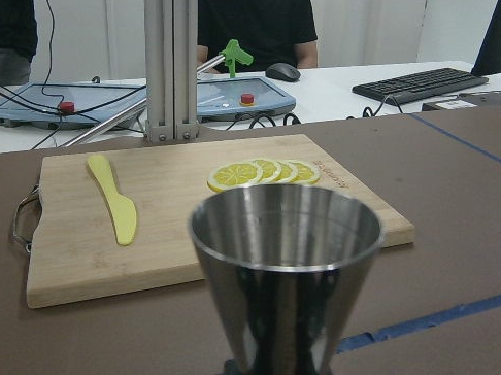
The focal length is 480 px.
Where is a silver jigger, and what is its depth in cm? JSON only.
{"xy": [287, 251], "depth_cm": 14.5}
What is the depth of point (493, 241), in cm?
45.3
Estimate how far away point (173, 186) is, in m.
0.49
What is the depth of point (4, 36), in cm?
141.3
